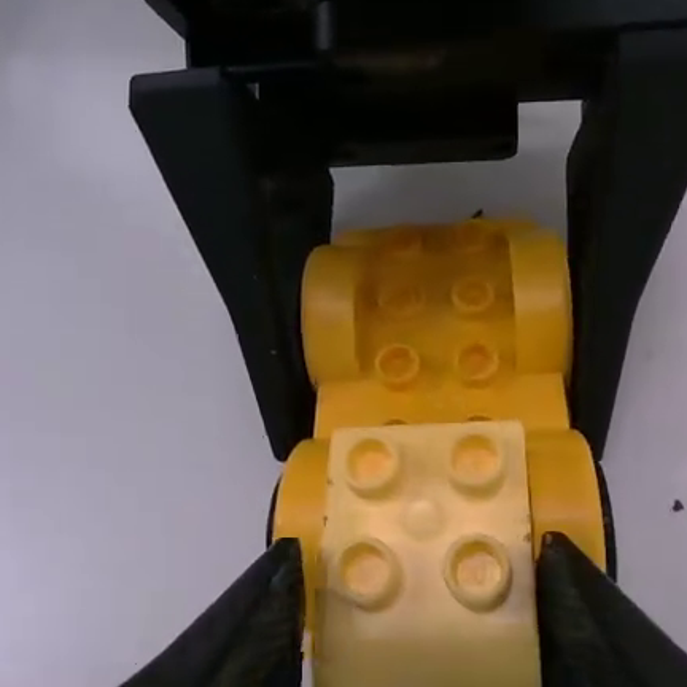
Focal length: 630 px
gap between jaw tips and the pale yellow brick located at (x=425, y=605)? It's 0.6 cm.
